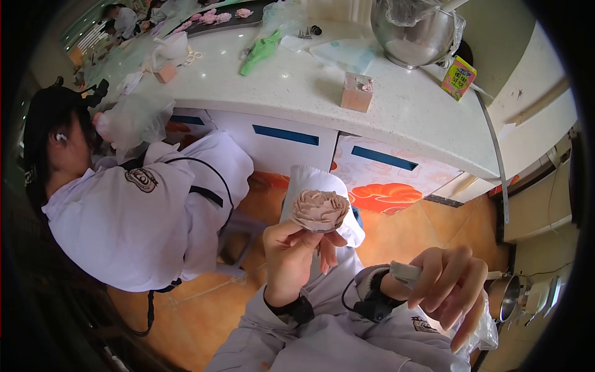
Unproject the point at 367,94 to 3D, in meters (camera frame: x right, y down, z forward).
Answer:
(0.122, -0.143, 0.279)

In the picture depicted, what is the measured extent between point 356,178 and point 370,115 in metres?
0.441

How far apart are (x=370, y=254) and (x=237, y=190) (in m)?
0.811

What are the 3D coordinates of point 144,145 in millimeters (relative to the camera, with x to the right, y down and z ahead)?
(-303, -72, 294)

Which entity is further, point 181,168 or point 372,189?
point 372,189

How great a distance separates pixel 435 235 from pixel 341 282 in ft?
3.152

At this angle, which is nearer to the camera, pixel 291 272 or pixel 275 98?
pixel 291 272

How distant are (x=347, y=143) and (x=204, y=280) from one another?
102.7 cm

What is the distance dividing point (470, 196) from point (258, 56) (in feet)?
4.299

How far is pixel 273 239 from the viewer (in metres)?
0.218

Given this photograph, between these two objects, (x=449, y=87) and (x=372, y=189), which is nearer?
(x=449, y=87)

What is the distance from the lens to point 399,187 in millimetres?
688

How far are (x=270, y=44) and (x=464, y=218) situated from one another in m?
1.463

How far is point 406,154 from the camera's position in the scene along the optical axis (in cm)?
47.4

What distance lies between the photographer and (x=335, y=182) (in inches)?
17.31

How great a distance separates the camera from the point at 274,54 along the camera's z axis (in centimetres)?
40.3

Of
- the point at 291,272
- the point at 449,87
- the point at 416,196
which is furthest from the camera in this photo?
the point at 416,196

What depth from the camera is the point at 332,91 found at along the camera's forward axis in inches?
13.35

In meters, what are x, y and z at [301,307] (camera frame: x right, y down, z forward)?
(0.012, 0.216, 0.274)

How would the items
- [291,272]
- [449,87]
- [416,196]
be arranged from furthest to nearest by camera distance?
[416,196] → [449,87] → [291,272]

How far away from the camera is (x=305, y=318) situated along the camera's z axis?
0.286 m

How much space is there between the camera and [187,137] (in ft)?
2.563

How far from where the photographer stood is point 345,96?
0.980ft
